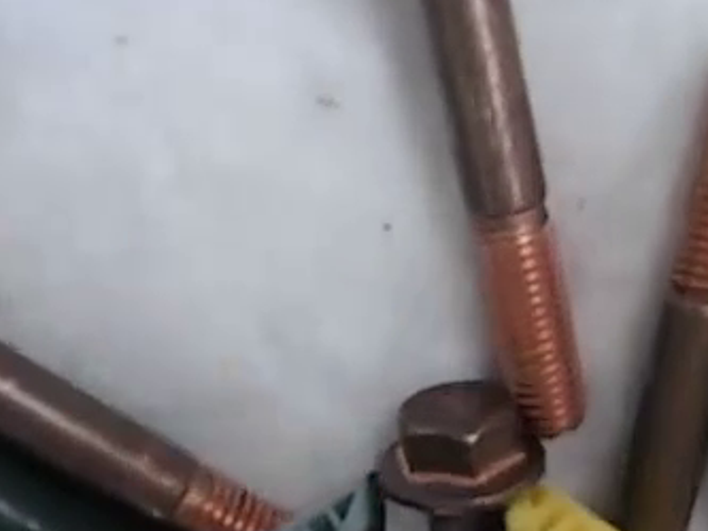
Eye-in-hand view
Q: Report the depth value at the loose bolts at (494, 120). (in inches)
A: Looks like 4.7in.
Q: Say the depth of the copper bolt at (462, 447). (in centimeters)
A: That's 11.7cm.
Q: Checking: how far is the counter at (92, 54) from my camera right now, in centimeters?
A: 13.3cm from the camera.
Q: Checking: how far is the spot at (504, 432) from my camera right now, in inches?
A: That's 4.8in.
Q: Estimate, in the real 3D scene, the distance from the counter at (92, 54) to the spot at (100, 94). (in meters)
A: roughly 0.005m
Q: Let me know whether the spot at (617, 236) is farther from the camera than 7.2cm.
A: Yes
